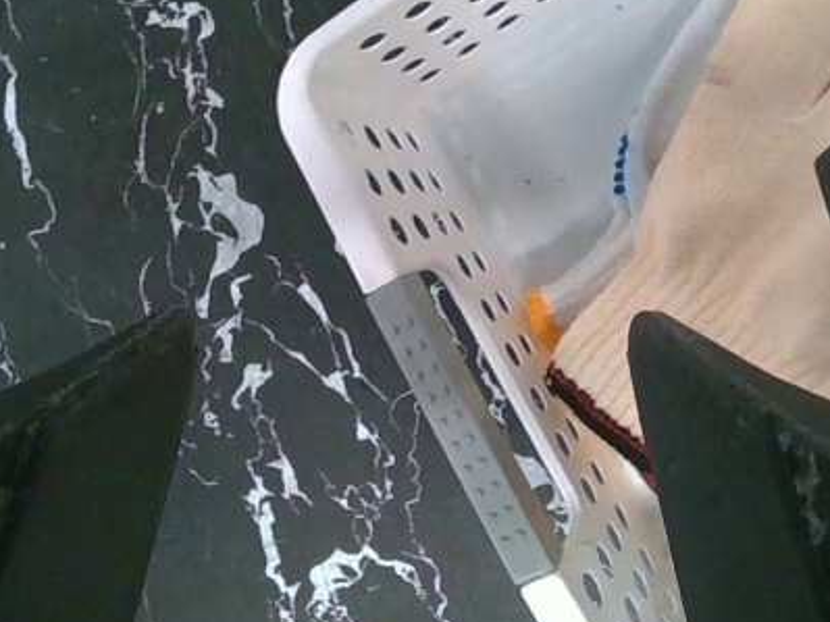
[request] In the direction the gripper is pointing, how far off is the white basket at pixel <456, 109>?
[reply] 12.8cm.
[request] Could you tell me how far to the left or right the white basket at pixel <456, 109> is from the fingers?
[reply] Right: 1.4cm.
